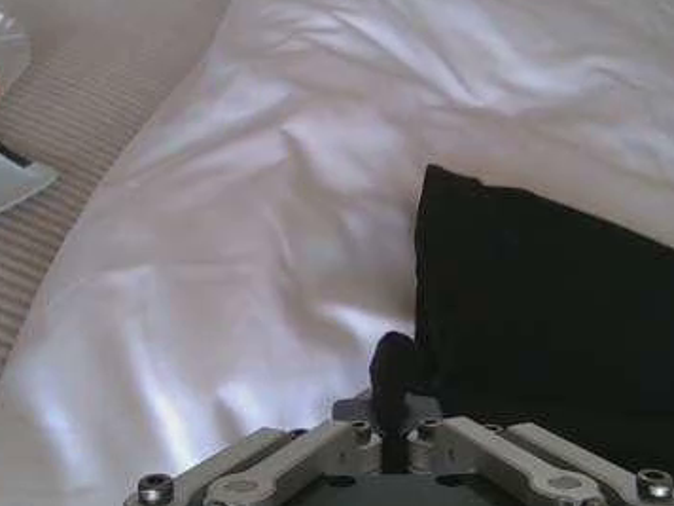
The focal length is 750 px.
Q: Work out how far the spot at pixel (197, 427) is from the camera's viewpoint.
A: That's 271 millimeters.
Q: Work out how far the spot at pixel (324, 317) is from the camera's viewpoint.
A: That's 311 millimeters.
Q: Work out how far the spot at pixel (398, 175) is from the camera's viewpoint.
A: That's 400 millimeters.
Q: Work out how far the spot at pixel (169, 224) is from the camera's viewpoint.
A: That's 331 millimeters.
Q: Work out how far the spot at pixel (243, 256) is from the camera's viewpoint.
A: That's 323 millimeters.
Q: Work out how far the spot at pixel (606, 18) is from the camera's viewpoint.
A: That's 712 millimeters.
